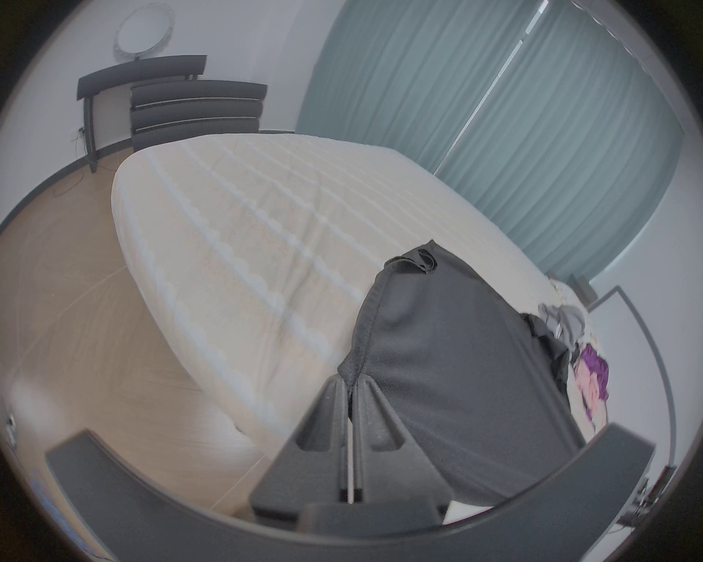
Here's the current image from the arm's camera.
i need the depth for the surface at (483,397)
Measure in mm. 160 mm, roughly.
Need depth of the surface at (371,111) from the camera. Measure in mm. About 1325 mm.
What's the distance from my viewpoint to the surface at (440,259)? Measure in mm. Its depth is about 320 mm.
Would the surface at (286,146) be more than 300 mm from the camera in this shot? Yes.
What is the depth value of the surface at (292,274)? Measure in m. I'd say 0.204 m.
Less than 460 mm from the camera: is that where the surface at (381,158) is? No.
